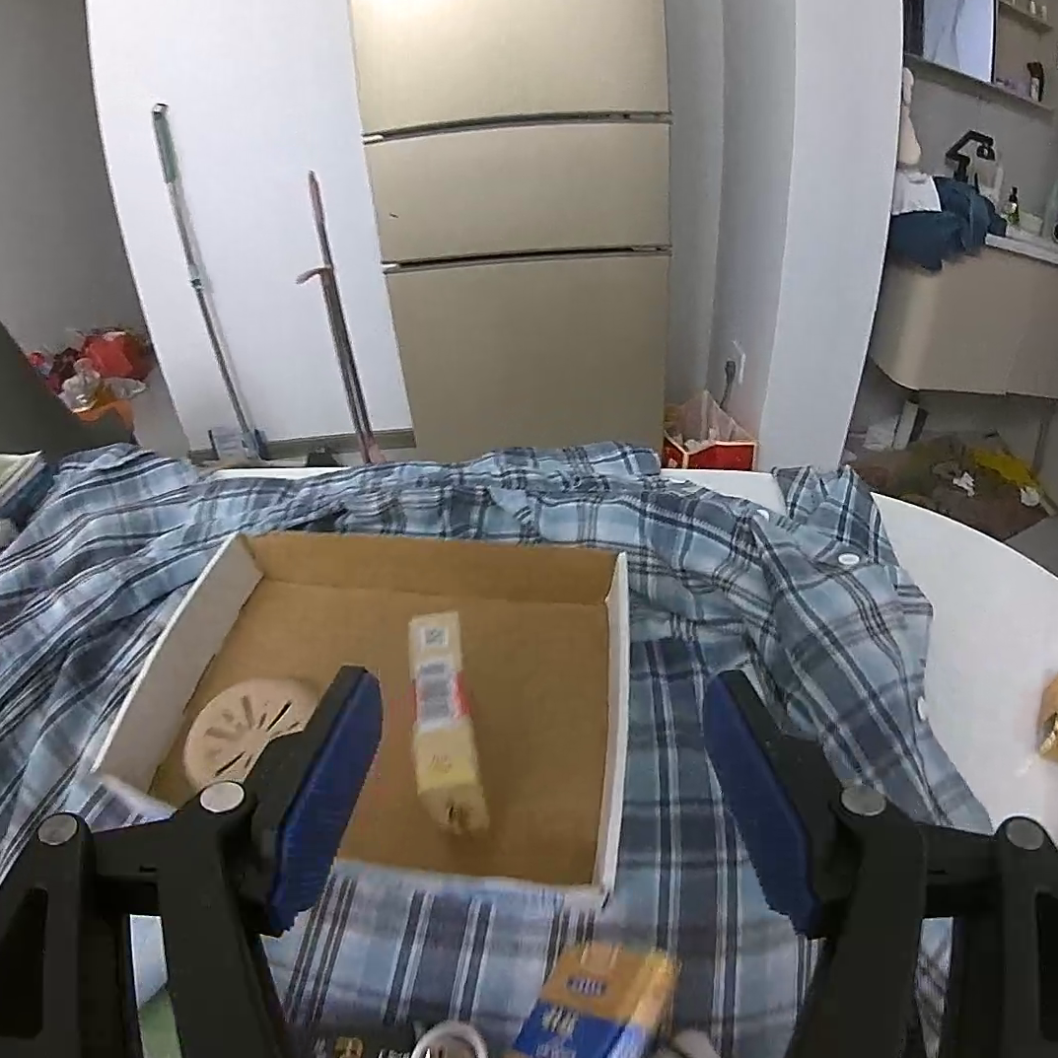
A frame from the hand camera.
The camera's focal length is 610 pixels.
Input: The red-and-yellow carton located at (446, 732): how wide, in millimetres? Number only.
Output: 23
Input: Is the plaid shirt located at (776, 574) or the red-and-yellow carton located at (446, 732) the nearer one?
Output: red-and-yellow carton
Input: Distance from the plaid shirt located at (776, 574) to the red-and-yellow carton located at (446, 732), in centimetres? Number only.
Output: 18.6
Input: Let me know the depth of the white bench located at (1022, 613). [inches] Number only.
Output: 12.3
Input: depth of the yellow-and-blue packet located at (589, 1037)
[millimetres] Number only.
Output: 140
